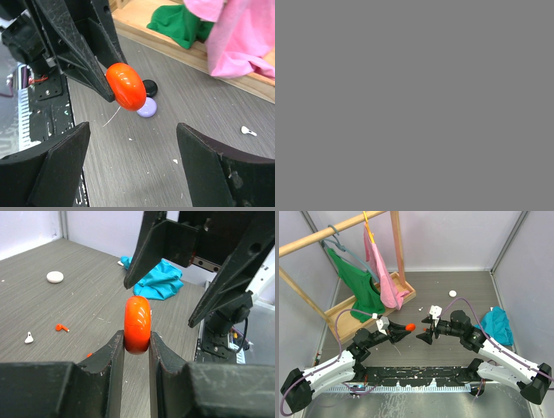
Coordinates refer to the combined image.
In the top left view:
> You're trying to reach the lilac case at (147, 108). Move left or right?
right
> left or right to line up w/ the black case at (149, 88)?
right
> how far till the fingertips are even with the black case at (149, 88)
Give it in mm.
213mm
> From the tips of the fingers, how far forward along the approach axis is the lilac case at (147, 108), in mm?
162mm
